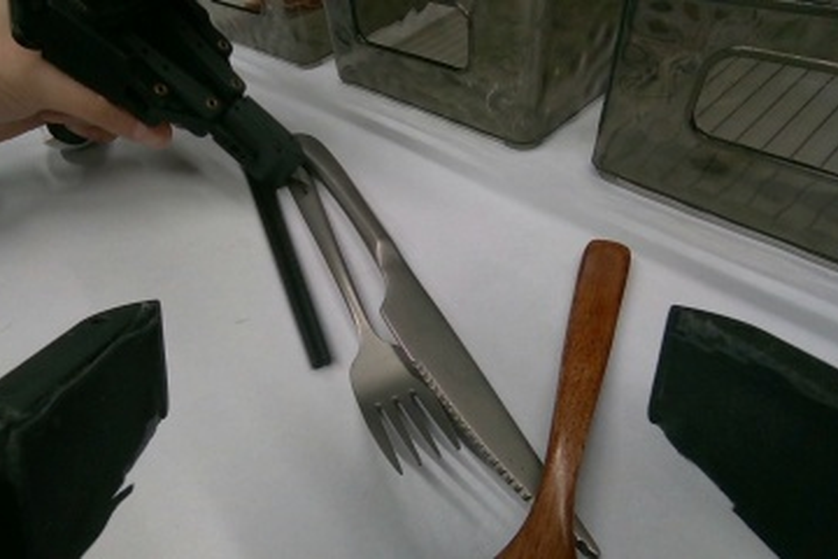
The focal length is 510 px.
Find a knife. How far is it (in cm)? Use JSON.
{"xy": [448, 366], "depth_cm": 16.7}
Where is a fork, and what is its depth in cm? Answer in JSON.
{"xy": [394, 397], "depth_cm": 16.5}
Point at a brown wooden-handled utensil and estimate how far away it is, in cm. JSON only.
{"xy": [583, 348], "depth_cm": 16.0}
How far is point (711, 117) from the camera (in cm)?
22.8
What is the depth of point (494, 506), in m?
0.14
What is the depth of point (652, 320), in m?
0.17
